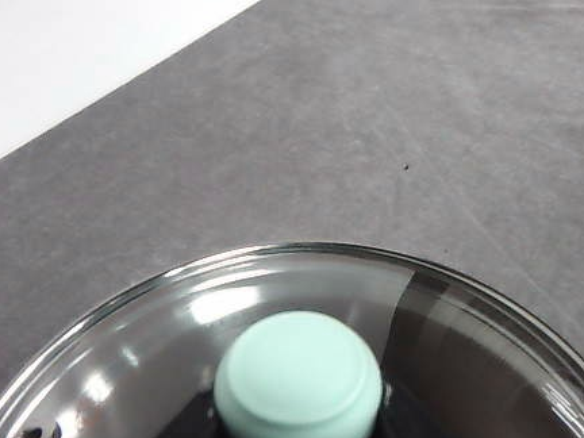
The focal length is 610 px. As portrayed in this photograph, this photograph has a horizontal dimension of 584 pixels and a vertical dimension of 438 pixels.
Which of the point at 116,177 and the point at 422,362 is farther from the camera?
the point at 116,177

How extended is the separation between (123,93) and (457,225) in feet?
1.095

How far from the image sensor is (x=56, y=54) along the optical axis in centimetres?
52.4

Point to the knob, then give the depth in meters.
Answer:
(299, 391), 0.101 meters

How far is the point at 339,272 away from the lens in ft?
0.625

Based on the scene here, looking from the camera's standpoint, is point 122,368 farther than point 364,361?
Yes

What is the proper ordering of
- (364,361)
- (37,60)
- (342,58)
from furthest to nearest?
(342,58), (37,60), (364,361)

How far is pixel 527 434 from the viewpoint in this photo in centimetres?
16.1

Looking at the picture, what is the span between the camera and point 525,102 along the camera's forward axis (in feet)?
1.657

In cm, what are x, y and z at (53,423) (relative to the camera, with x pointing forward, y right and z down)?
(16.0, -6.3, 5.4)

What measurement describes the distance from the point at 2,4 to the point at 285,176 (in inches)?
9.79

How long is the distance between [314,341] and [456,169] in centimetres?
36.2

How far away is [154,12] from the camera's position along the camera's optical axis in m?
0.592

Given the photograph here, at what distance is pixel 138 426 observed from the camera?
0.556ft

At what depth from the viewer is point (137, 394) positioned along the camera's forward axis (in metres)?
0.173

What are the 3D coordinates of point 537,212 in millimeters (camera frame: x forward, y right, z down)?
(407, 163, -4)

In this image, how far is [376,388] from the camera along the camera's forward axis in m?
0.104

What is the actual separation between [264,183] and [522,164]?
0.187m
